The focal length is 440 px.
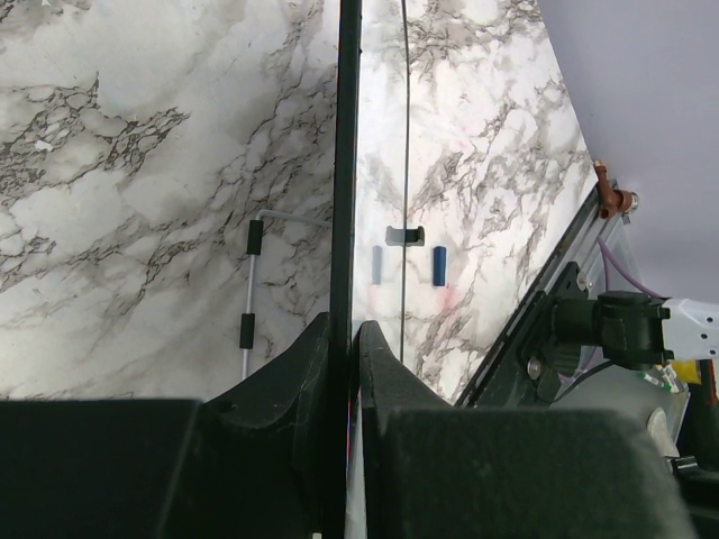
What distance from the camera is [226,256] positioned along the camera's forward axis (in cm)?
32.3

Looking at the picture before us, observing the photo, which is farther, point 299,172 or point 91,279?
point 299,172

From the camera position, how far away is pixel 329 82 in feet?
1.27

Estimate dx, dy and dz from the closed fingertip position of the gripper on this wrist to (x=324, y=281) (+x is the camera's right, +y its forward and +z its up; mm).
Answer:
(-26, 227, 13)

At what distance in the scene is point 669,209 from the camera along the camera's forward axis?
2.374 ft

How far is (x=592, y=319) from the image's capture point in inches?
21.88

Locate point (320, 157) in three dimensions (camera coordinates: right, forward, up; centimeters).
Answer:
(-3.6, 37.8, 10.1)

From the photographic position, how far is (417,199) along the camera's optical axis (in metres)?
0.45

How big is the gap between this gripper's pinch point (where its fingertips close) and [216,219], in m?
0.21

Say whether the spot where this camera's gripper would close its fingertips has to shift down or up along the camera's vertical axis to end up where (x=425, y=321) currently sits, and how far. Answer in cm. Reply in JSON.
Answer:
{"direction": "down", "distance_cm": 3.0}

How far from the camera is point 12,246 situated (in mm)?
245

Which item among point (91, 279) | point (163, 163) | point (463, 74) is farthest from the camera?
point (463, 74)

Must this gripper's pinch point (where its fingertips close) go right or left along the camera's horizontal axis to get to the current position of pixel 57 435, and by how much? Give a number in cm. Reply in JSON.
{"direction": "left", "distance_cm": 1.6}

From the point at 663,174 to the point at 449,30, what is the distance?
44.6cm

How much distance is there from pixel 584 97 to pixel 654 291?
40.5cm

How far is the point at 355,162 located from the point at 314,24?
32.5 cm

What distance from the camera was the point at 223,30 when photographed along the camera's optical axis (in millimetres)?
326

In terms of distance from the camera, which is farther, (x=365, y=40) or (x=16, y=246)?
(x=16, y=246)

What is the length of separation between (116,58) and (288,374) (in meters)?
0.28

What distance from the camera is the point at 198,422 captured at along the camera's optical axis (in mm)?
38

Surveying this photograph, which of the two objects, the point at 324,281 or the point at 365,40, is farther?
the point at 324,281

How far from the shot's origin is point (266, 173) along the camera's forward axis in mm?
345

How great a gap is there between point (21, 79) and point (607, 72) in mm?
711

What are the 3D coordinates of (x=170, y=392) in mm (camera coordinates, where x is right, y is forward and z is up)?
(-130, 295, -79)

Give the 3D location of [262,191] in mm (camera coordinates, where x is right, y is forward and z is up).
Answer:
(-78, 343, 65)

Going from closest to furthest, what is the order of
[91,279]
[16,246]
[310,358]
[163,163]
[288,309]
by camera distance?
[310,358], [16,246], [91,279], [163,163], [288,309]

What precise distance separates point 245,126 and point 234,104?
0.056ft
